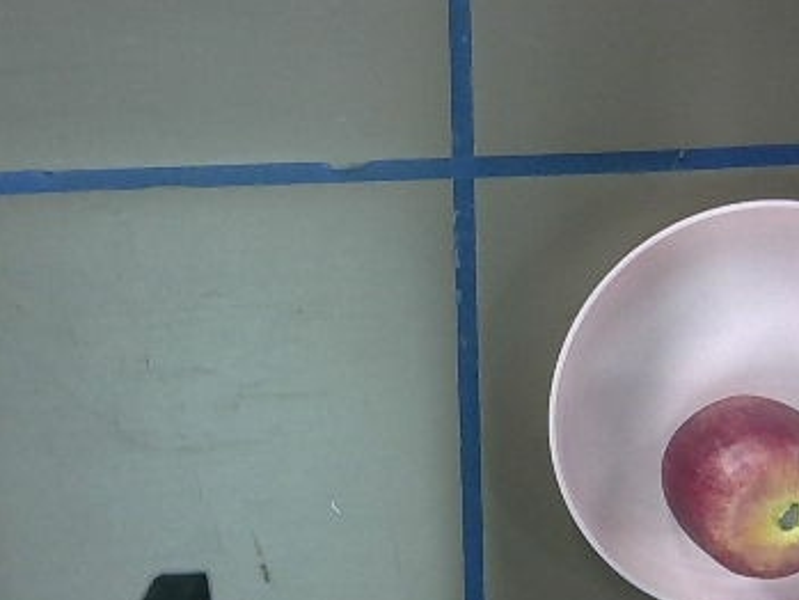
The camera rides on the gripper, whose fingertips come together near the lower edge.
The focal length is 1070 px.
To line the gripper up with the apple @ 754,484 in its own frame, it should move 106 mm right and 81 mm down.
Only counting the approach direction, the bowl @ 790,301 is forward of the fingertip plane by 350 mm.
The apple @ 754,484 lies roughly 309 mm from the fingertips.
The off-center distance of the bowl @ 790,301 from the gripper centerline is 138 mm right.
